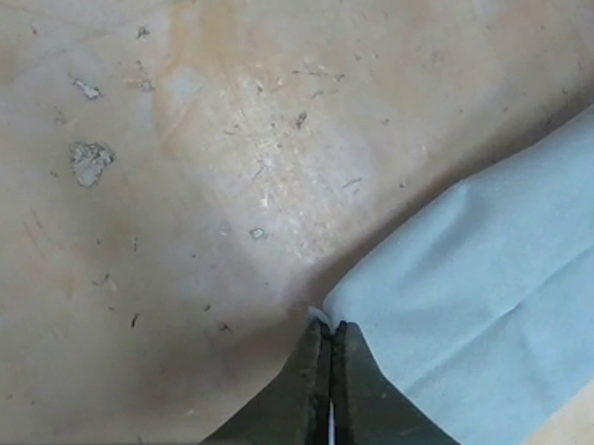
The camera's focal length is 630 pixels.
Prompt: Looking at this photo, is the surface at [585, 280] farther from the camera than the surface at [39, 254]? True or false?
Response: true

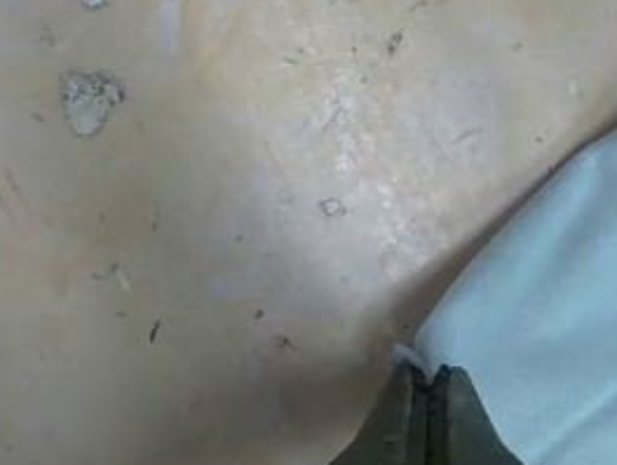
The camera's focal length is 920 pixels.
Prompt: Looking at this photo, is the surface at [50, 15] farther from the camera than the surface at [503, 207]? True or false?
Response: false

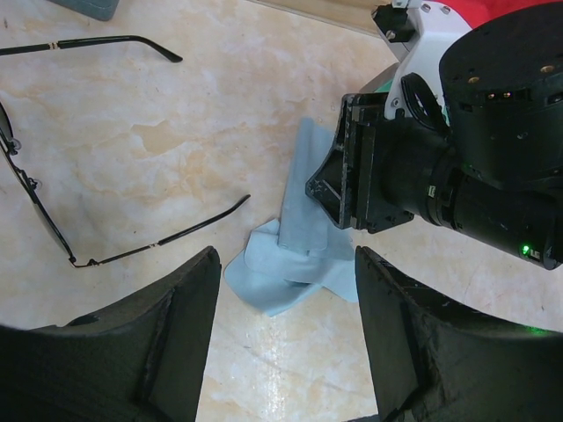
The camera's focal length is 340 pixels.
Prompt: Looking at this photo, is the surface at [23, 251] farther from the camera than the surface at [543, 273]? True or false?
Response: false

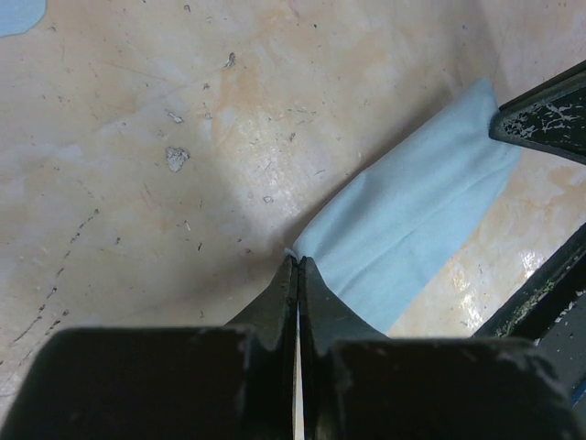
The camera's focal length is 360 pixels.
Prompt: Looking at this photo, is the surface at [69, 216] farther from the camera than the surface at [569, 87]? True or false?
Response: false

